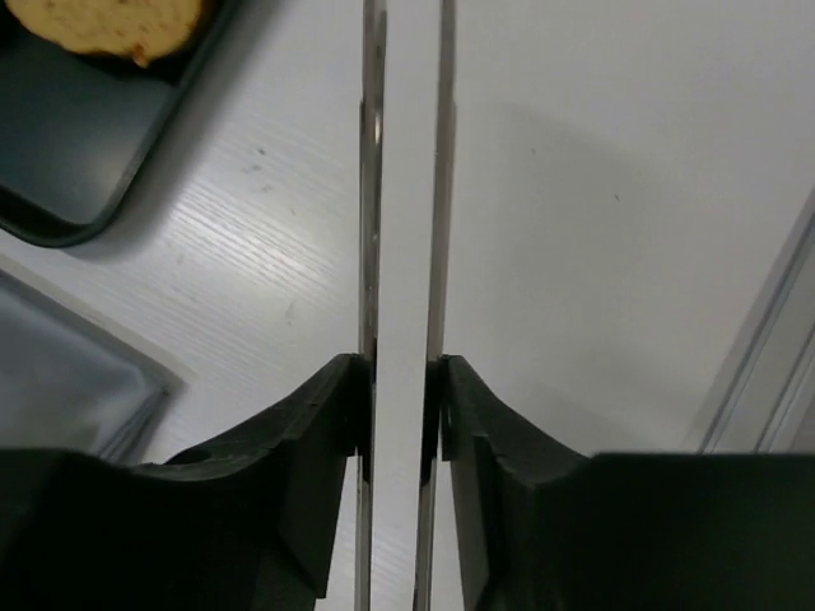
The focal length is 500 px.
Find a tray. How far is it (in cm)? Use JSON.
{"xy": [83, 120], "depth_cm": 28.8}
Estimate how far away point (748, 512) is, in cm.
3.1
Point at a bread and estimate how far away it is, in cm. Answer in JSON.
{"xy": [145, 31], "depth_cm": 26.5}
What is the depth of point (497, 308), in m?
0.28
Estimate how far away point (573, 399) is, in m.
0.28
